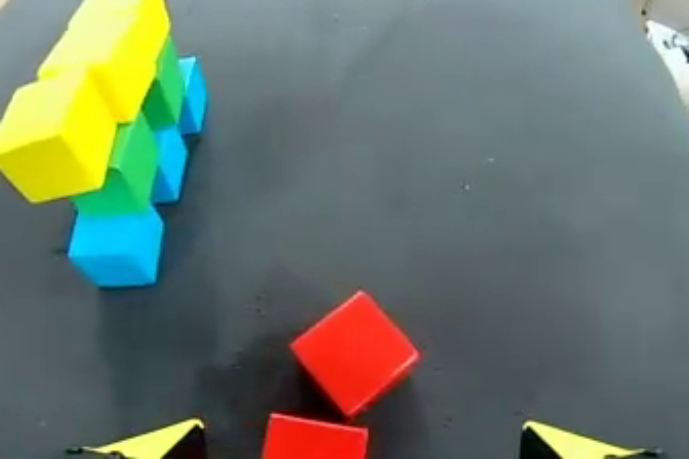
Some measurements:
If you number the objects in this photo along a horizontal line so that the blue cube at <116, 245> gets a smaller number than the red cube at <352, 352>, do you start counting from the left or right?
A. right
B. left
B
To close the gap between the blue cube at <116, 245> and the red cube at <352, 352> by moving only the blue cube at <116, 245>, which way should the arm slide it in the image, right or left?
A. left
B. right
B
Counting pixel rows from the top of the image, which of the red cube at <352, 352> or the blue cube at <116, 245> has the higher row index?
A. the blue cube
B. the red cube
B
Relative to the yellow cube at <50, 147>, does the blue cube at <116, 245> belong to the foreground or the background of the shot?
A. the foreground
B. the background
B
